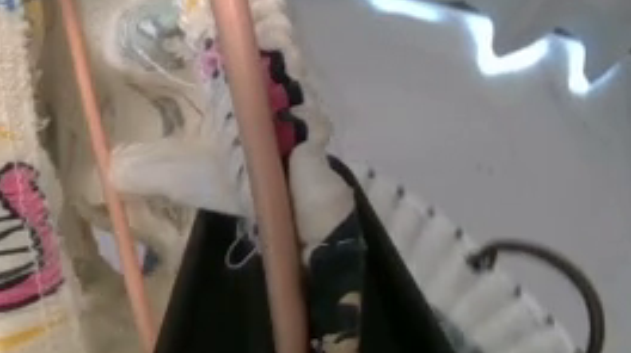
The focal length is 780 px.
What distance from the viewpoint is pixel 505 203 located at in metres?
1.365

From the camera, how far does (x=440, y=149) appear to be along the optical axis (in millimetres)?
1376

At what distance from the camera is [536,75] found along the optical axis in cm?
149.7

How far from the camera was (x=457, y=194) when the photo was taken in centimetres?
134.8

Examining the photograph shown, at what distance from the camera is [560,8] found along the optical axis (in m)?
1.434

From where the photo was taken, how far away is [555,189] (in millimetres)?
1405

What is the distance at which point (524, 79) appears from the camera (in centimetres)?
148.6

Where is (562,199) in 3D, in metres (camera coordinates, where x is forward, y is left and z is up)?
(1.400, -0.420, -0.041)

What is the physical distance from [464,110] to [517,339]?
0.679 meters

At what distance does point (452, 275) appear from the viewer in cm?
81.2

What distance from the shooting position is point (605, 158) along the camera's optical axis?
1.459 meters

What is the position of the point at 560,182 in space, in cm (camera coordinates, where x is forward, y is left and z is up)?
(141.2, -42.0, -1.2)

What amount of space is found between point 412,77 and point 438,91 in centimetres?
5.3

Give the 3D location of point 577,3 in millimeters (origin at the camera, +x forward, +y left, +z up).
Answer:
(1436, -454, 304)
